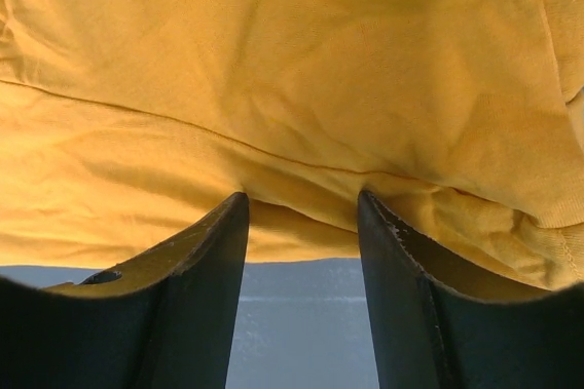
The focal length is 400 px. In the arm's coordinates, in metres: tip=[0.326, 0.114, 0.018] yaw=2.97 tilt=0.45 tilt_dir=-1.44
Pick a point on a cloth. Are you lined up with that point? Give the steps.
Cloth: pixel (297, 52)
Where the gripper would land: (302, 200)
Error right in the image: about -0.001 m
Error up in the image: about 0.055 m
Image right, in the arm's axes = (cos(yaw), sin(yaw)) = (cos(2.97), sin(2.97)) = (-0.985, 0.171)
Image up, in the arm's axes = (-sin(yaw), cos(yaw)) = (-0.171, -0.985)
Move = error right * image right + error up * image up = -0.001 * (-0.985, 0.171) + 0.055 * (-0.171, -0.985) = (-0.008, -0.054) m
Target = tip + move = (0.326, 0.114) + (-0.008, -0.054) = (0.318, 0.060) m
Length of the move = sqrt((-0.008)^2 + (-0.054)^2) = 0.055 m
Lined up (within 0.02 m)? 0.055 >= 0.02, so no
